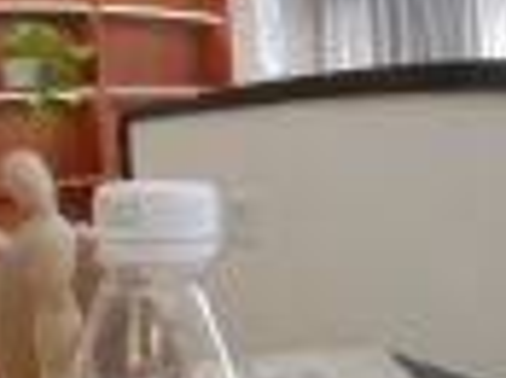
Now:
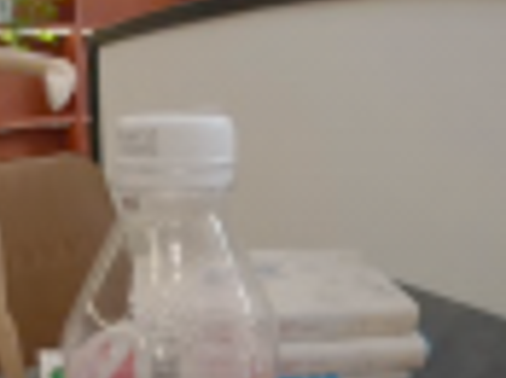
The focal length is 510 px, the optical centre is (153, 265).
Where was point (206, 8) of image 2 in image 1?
[230, 98]
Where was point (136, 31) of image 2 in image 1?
[165, 113]
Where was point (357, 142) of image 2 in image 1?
[384, 235]
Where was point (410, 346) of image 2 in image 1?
out of view
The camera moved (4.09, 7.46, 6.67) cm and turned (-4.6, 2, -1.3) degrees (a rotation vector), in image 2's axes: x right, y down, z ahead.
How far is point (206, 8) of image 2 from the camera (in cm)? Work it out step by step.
In image 1: (230, 98)
Lens distortion: too large to triangulate
Depth by eye ≈ 83.6 cm
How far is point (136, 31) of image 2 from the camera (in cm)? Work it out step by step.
In image 1: (165, 113)
Lens distortion: too large to triangulate
Depth by eye ≈ 105.6 cm
